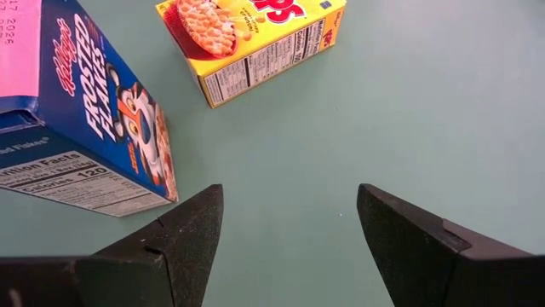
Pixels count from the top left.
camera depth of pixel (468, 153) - 0.198m
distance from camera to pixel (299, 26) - 0.191m
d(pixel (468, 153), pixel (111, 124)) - 0.224m
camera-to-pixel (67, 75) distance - 0.098m
